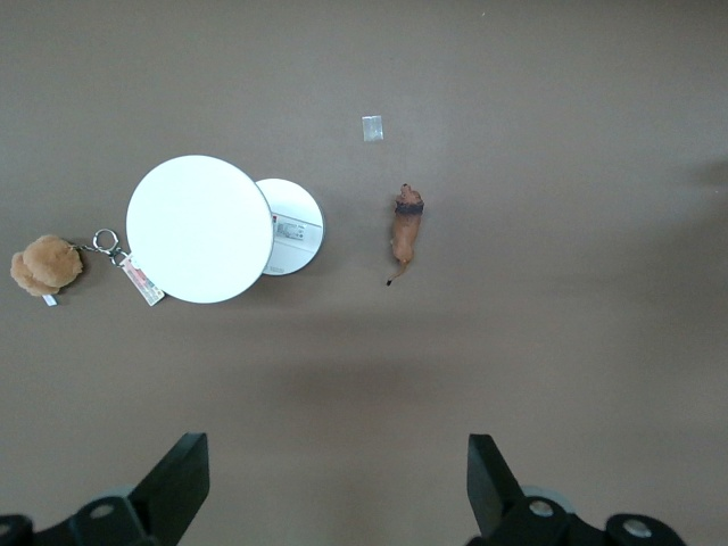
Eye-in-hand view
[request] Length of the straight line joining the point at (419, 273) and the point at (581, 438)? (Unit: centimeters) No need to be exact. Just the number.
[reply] 34
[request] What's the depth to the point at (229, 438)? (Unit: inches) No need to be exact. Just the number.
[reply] 24
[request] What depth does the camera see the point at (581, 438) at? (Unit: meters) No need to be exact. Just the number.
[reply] 0.62
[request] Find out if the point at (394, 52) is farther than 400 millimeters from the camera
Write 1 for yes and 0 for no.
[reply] 1
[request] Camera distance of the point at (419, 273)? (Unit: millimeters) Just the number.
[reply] 584
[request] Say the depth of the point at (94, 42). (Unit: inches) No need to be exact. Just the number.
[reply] 21
